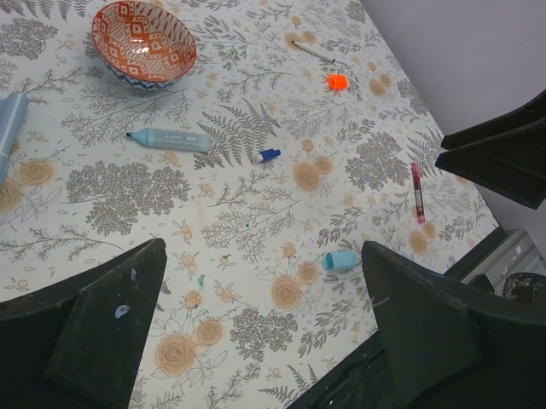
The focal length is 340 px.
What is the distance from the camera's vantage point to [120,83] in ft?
1.378

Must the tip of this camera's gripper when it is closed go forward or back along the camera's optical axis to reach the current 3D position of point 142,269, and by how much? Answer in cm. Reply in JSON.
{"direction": "back", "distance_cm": 2.6}

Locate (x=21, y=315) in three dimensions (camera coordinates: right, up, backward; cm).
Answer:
(-4.8, -2.1, -6.5)

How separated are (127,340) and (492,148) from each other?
0.288m

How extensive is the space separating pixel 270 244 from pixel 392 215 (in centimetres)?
22.7

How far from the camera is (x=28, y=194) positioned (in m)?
0.335

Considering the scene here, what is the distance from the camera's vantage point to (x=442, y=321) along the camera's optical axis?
0.082 m

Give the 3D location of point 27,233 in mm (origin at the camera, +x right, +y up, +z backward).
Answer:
(-234, -26, -324)

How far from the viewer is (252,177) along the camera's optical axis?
0.453 meters

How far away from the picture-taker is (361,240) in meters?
0.494

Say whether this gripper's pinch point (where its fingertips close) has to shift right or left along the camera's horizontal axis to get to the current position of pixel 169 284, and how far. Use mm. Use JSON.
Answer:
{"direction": "left", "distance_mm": 104}

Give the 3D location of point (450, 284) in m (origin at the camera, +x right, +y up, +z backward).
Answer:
(0.052, -0.022, -0.093)

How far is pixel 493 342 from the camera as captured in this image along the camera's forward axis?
2.51 inches

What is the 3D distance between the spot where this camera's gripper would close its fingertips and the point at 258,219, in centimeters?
28.6

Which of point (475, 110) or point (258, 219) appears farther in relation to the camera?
point (475, 110)

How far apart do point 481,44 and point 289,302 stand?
1.953ft

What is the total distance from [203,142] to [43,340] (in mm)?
375

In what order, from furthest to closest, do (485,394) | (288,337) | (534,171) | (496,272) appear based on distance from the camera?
(496,272), (288,337), (534,171), (485,394)

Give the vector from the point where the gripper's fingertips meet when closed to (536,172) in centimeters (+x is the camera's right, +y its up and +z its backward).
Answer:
(20.6, 4.5, -10.1)

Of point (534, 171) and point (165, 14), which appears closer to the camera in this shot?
point (534, 171)

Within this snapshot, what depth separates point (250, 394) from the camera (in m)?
0.358

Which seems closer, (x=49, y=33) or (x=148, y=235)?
(x=148, y=235)

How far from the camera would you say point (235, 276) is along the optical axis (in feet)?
1.299

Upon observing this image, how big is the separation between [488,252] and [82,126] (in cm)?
68.9

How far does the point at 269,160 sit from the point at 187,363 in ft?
0.903

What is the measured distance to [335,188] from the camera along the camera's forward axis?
507mm

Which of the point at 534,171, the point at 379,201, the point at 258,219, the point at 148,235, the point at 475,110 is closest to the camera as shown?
the point at 534,171
